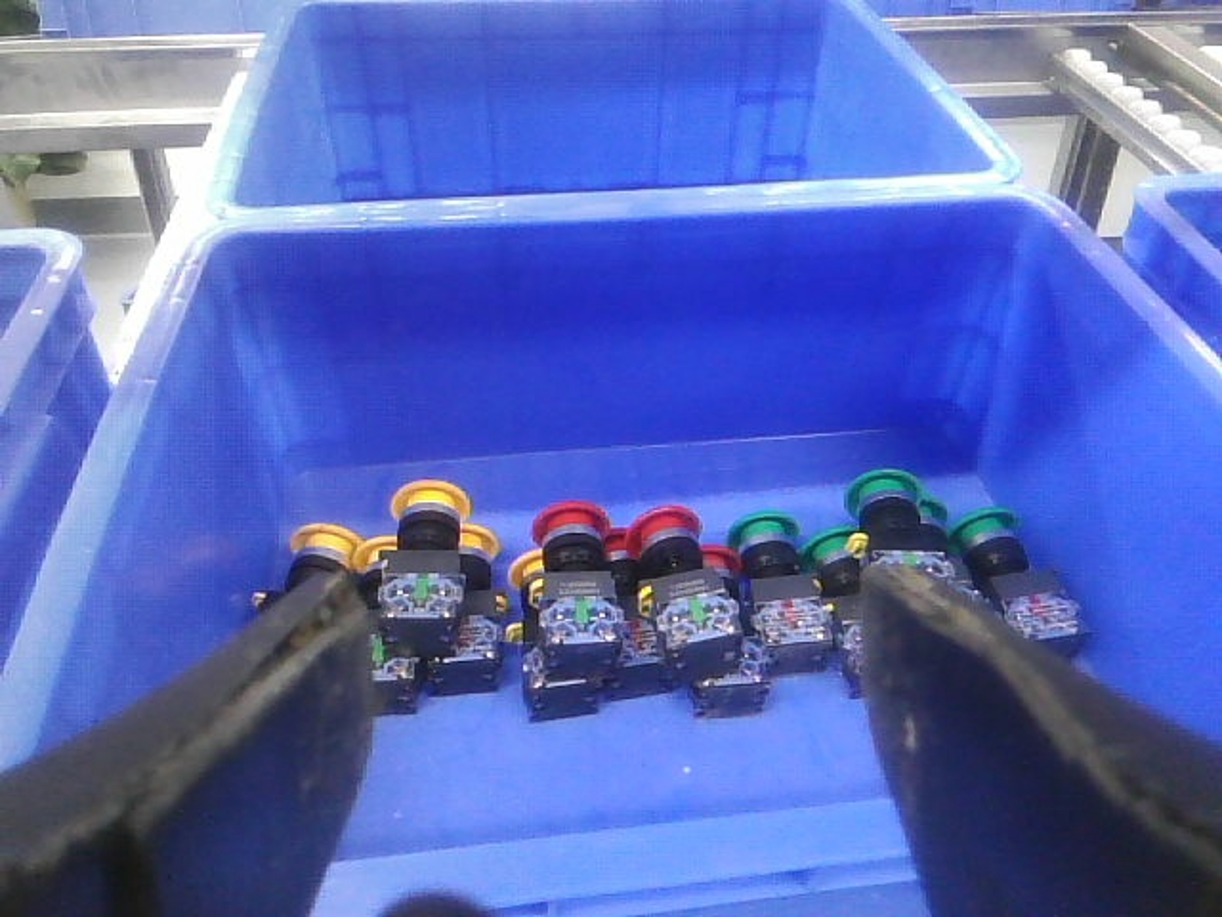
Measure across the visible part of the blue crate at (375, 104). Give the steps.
Real size: about 43.3 cm
Edge pixels: (238, 109), (944, 83)
Apparent size = sqrt((944 - 238)^2 + (109 - 83)^2) = 706 px
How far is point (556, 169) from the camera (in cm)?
77.6
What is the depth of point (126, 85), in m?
1.002
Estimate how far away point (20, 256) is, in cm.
42.8
